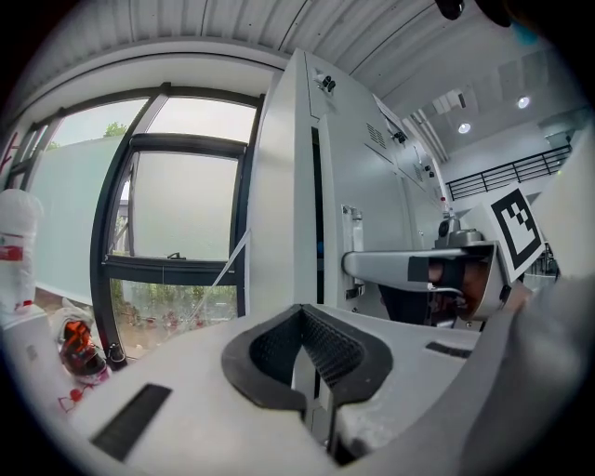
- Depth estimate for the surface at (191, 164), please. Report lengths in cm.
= 76.6
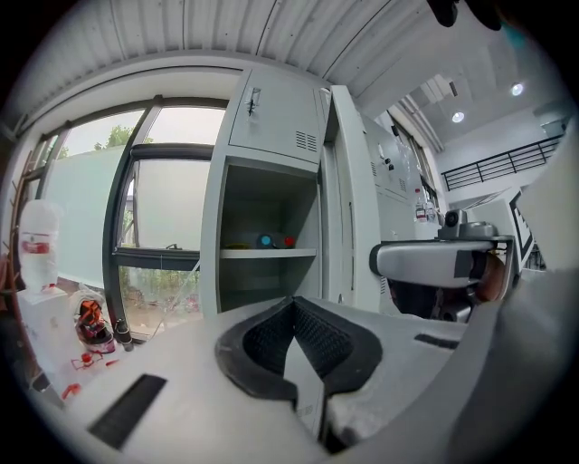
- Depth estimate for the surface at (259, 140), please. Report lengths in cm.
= 30.3
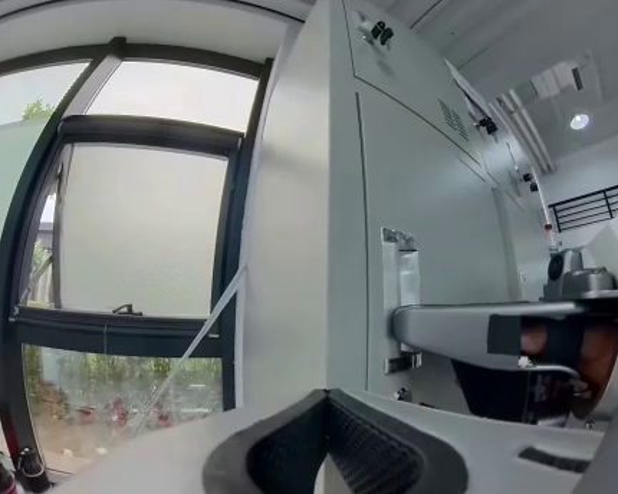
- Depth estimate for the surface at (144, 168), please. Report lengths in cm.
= 83.4
